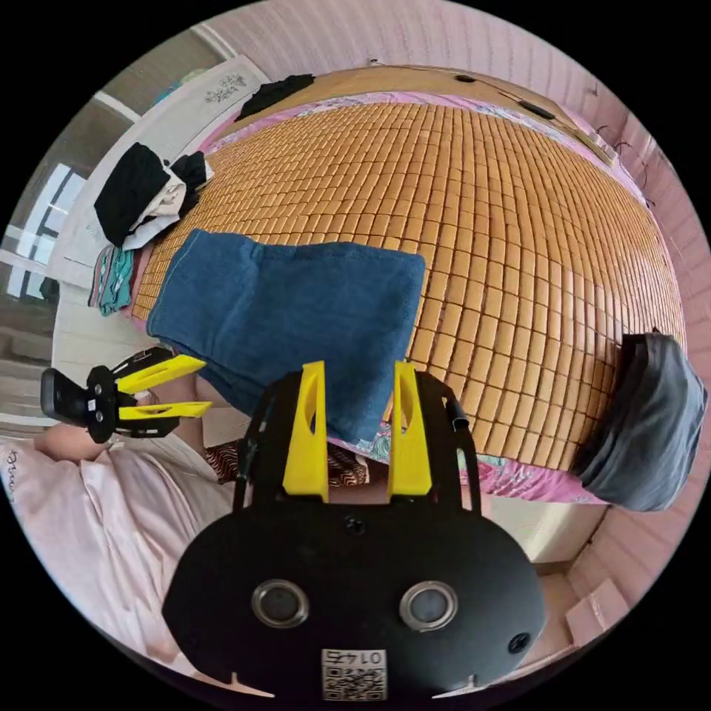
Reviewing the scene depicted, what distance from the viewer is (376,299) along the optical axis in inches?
9.57

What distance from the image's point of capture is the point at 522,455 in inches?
8.06

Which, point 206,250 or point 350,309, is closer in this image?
point 350,309

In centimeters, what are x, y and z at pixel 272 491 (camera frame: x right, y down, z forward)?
(-2.7, 4.2, 5.6)

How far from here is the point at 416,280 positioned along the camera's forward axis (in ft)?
0.759

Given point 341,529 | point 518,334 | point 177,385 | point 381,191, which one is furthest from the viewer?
point 177,385

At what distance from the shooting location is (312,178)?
33.9 cm

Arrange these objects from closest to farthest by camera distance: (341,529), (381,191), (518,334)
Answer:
(341,529) → (518,334) → (381,191)

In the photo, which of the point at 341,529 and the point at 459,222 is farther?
the point at 459,222

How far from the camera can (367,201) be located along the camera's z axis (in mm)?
289

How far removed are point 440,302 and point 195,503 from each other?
0.452 meters

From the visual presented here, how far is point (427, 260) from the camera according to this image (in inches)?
10.13

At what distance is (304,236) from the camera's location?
0.312 metres

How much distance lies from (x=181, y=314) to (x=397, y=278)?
16.88 inches

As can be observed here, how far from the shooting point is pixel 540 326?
212 mm

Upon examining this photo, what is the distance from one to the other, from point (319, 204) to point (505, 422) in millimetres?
464

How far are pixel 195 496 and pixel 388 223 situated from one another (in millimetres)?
516

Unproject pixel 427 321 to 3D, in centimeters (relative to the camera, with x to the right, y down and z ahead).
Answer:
(9.0, -5.0, 25.3)

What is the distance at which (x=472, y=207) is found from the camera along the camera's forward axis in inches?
9.73

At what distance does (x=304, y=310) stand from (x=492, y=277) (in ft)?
0.857

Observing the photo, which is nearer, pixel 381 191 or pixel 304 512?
pixel 304 512

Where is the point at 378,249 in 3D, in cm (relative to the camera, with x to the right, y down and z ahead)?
(2.8, -14.7, 24.9)

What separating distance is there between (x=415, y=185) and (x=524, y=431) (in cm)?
41.7
